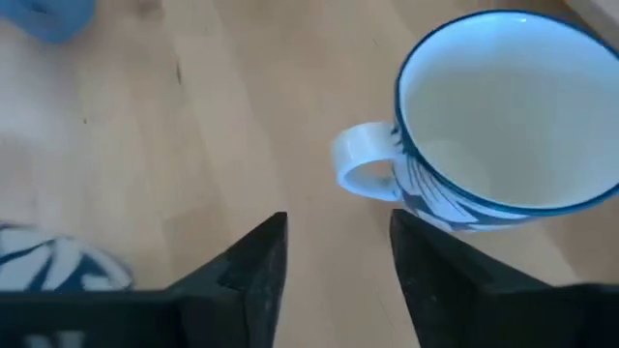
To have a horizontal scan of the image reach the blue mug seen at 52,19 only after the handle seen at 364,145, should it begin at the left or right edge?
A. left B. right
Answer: B
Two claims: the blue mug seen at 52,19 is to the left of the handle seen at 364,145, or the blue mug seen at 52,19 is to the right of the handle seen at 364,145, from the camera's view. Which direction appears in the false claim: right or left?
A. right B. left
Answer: A
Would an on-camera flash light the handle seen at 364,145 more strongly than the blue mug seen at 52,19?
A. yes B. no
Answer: A
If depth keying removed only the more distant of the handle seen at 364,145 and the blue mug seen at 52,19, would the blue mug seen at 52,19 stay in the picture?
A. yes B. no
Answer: B
